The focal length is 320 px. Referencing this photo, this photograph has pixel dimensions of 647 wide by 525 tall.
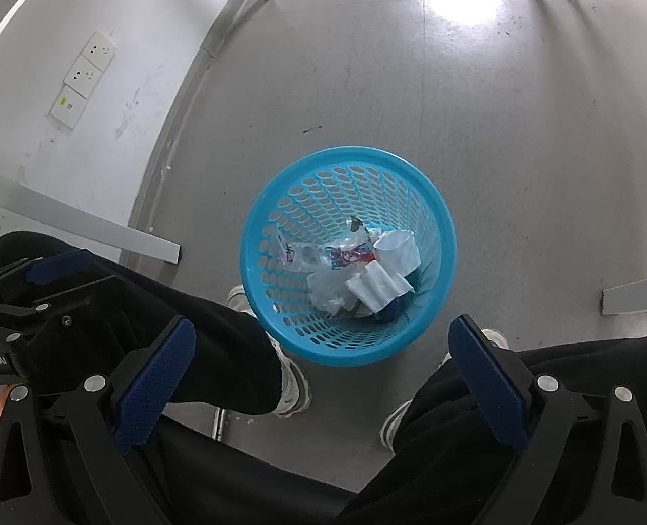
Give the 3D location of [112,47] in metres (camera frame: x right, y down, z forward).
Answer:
(-0.544, -0.531, 0.525)

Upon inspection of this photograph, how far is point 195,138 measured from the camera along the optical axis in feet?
2.67

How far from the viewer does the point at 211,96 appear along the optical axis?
32.86 inches

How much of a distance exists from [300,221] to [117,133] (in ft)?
1.92

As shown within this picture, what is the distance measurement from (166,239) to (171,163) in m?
0.24

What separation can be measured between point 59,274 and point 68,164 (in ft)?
1.89

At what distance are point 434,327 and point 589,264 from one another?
34.6cm

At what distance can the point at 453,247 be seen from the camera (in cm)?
32.3

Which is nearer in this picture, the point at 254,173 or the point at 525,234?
the point at 525,234

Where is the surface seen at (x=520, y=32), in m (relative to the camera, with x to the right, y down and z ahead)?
(0.551, -0.617, 0.563)

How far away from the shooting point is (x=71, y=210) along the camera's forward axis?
0.44 m

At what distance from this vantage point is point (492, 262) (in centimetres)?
52.5

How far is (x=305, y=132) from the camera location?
70.0cm

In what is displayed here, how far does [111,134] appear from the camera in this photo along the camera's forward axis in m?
0.62

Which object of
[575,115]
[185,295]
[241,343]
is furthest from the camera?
[575,115]

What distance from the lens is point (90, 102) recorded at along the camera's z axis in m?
0.53

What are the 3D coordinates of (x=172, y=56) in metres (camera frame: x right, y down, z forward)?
(-0.465, -0.617, 0.725)

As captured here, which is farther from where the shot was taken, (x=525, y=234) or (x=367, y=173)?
(x=525, y=234)

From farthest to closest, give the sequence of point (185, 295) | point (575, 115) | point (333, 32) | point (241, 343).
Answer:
point (333, 32)
point (575, 115)
point (241, 343)
point (185, 295)

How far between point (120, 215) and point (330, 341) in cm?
67.0

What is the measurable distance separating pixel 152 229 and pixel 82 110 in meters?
0.39

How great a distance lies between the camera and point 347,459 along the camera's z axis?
533mm

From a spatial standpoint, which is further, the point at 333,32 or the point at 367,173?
the point at 333,32
